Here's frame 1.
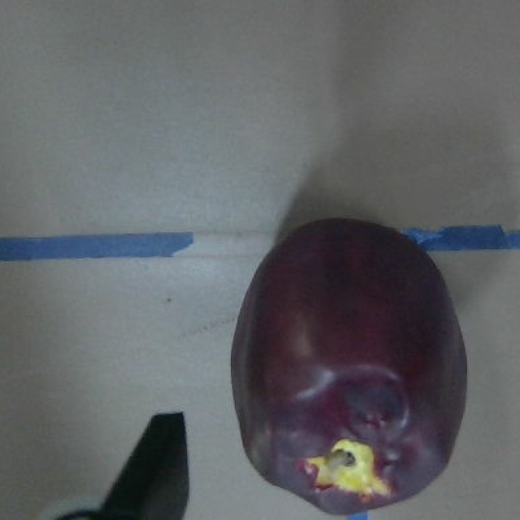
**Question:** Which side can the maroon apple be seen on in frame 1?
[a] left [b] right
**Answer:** [b]

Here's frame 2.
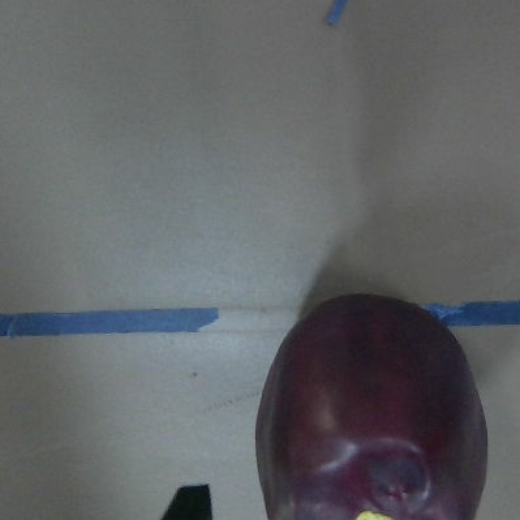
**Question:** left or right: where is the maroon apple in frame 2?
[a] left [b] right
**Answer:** [b]

